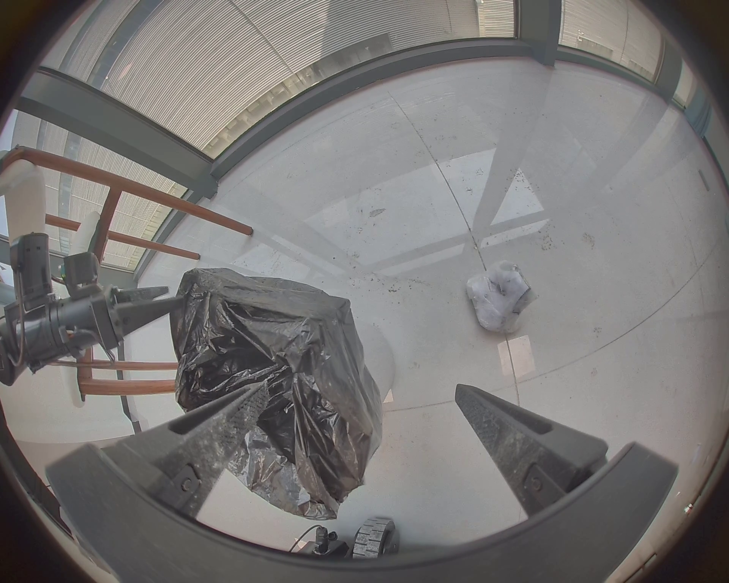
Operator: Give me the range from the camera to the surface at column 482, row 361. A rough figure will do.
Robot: Looking through the camera, the surface at column 482, row 361 is about 30 cm away.
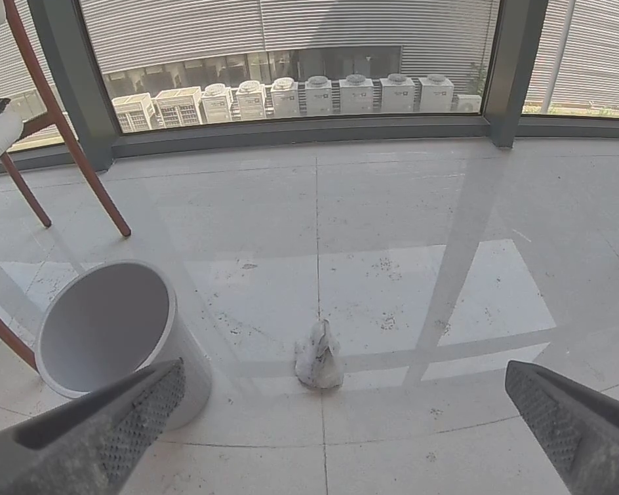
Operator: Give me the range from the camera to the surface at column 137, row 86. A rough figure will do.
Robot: Looking through the camera, the surface at column 137, row 86 is about 108 cm away.
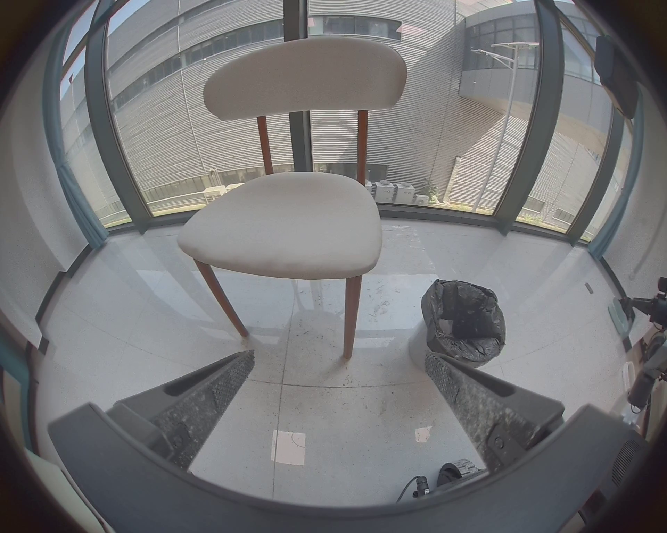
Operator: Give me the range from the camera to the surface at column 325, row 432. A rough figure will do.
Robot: Looking through the camera, the surface at column 325, row 432 is about 39 cm away.
